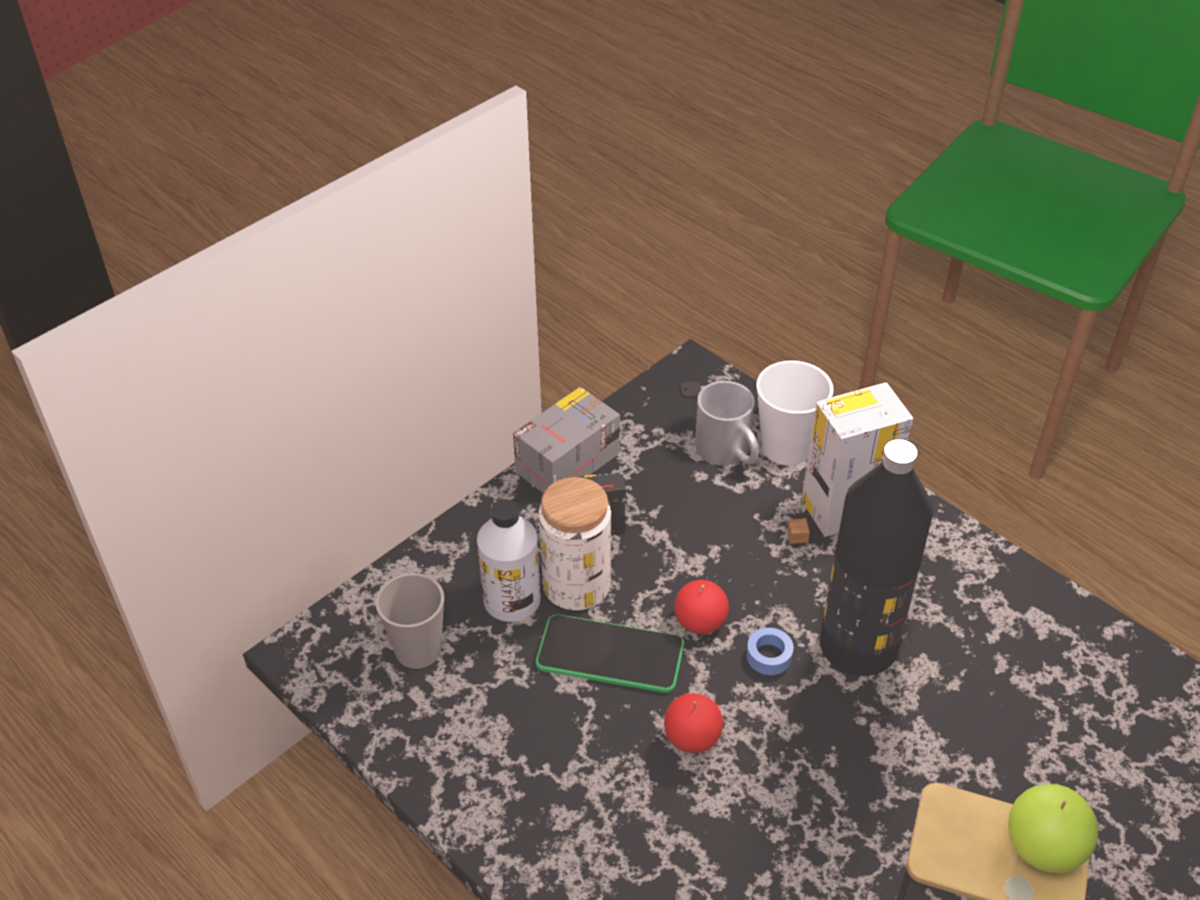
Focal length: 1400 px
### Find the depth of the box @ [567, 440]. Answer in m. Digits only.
1.69

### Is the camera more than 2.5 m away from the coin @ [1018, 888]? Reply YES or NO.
NO

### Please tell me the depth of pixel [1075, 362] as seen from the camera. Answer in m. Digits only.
2.53

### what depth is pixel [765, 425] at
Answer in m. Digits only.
1.72

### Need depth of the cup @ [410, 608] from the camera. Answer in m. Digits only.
1.55

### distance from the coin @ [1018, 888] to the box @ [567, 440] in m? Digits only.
0.79

